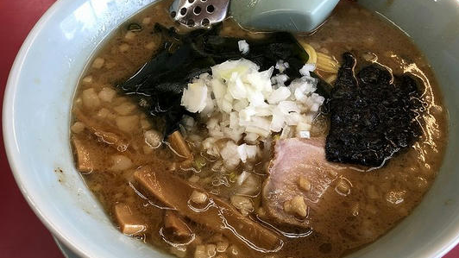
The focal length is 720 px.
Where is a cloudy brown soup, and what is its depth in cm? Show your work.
Pixel: (254, 141)
Opposite edges: (73, 143), (446, 141)
Size in pixels = sqrt((446 - 73)^2 + (143 - 141)^2) = 373 px
Physical size ≈ 17.6 cm
Distance = focal length * physical size / size in pixels = 720 * 17.6 / 373 = 34.0 cm
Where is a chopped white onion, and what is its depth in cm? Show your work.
Pixel: (250, 108)
Opposite edges: (185, 118), (323, 97)
Size in pixels = sqrt((323 - 185)^2 + (118 - 97)^2) = 140 px
Physical size ≈ 6.8 cm
Distance = focal length * physical size / size in pixels = 720 * 6.8 / 140 = 35.0 cm
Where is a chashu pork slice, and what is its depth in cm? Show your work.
Pixel: (300, 184)
Opposite edges: (293, 226), (307, 138)
Size in pixels = sqrt((307 - 293)^2 + (226 - 138)^2) = 89 px
Physical size ≈ 4.1 cm
Distance = focal length * physical size / size in pixels = 720 * 4.1 / 89 = 33.2 cm
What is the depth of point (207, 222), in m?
0.320
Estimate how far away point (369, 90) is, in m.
0.358
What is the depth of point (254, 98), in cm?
34.6
